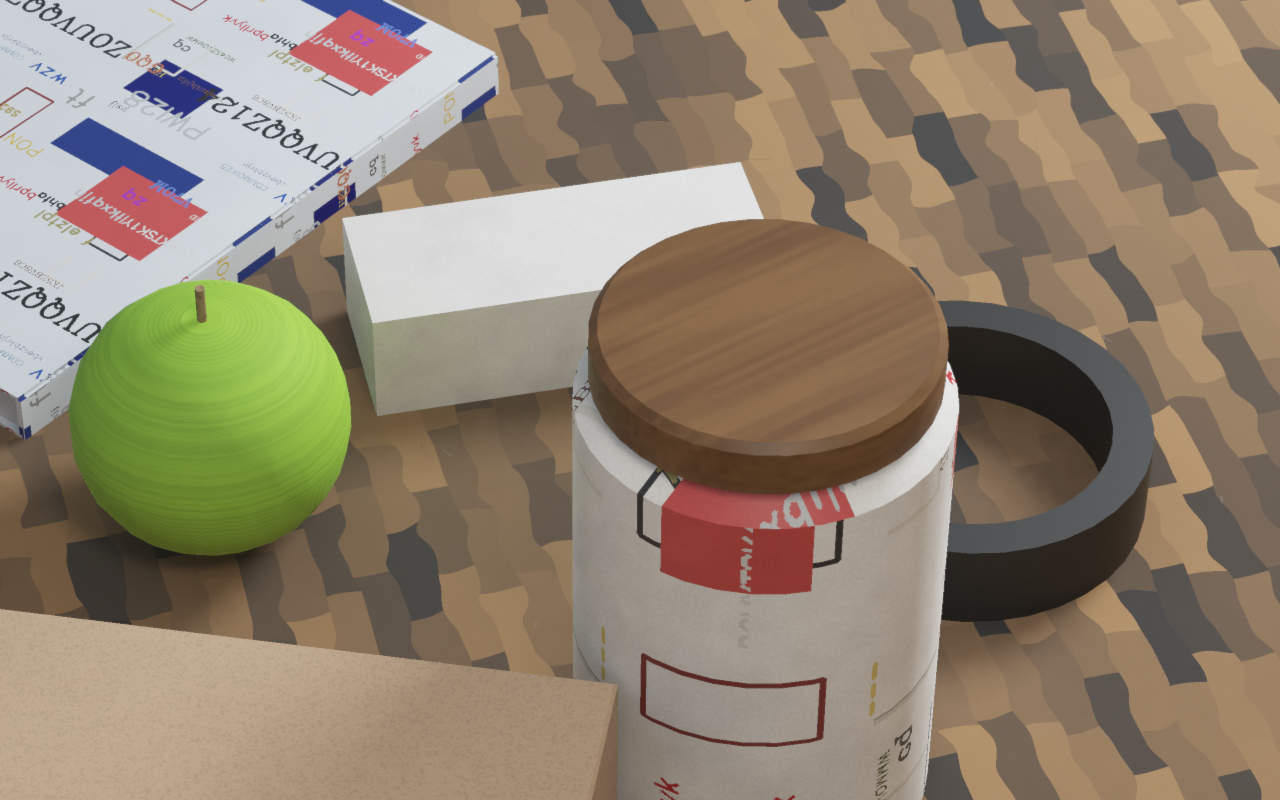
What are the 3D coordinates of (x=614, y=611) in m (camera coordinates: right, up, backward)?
(-0.006, -0.047, -0.875)

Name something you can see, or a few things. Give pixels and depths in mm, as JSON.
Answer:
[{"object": "block", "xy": [508, 280], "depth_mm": 1037}]

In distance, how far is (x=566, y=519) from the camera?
101.7 centimetres

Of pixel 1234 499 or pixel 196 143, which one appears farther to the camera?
pixel 196 143

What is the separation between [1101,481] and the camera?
3.262ft

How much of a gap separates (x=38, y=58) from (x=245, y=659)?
1.005 feet

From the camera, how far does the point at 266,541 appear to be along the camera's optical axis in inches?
38.92

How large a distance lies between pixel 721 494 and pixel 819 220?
28.2 cm

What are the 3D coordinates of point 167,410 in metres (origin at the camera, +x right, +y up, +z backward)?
(-0.116, -0.003, -0.962)

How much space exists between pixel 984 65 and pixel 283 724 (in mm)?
383

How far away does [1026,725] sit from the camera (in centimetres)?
96.4

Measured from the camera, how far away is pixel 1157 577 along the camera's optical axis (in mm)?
1003

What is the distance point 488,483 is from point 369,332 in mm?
51

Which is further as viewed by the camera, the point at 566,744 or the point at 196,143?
the point at 196,143

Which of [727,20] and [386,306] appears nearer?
[386,306]

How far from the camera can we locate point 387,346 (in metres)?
1.030

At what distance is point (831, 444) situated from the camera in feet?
2.719

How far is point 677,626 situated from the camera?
2.830 ft
